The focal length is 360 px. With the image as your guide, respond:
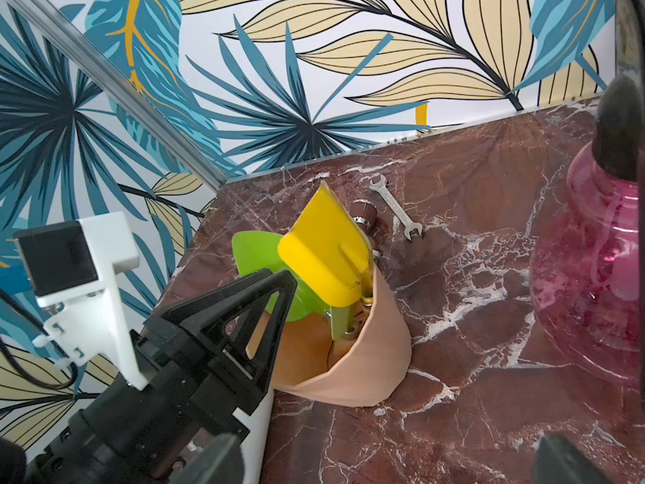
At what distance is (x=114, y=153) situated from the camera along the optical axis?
2.488ft

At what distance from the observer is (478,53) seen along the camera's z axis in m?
0.471

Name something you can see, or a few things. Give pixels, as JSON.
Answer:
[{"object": "pink spray bottle", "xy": [605, 277]}]

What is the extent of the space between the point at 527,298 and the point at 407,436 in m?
0.175

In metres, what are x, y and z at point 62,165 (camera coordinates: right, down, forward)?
(-0.422, -0.118, 0.694)

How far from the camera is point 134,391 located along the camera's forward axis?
224mm

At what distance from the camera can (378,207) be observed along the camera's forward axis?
1.754 ft

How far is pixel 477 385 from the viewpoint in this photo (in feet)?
1.056

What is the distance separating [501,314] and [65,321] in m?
0.344

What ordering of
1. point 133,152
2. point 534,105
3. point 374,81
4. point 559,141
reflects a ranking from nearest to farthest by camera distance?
point 559,141 < point 534,105 < point 374,81 < point 133,152

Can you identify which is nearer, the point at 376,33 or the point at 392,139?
the point at 376,33

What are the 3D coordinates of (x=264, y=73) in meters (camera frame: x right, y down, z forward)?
(-0.089, -0.260, 0.629)

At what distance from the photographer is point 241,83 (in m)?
0.663

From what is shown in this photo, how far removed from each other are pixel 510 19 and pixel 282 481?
0.570 m

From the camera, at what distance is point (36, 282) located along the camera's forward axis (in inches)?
8.06

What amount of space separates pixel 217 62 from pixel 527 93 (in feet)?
1.638

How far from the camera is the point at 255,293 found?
0.833 ft

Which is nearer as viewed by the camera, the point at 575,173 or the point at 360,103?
the point at 575,173
